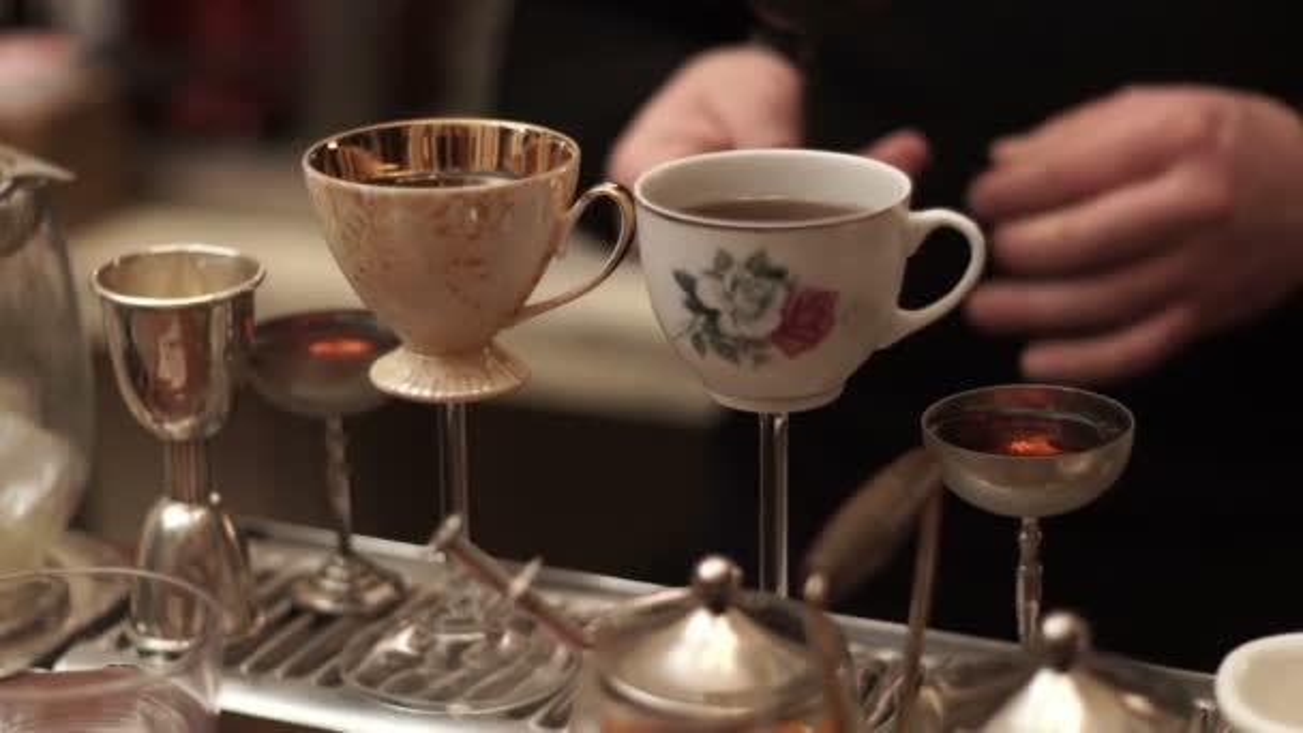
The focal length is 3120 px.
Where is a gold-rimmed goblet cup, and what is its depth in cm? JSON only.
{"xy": [448, 307], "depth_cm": 92.0}
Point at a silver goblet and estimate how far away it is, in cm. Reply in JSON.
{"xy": [328, 395], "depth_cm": 100.2}
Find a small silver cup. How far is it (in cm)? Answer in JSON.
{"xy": [183, 408], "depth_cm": 96.8}
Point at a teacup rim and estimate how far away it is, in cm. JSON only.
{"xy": [770, 223], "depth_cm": 87.3}
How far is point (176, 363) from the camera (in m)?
0.960
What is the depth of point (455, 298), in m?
0.918
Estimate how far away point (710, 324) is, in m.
0.883
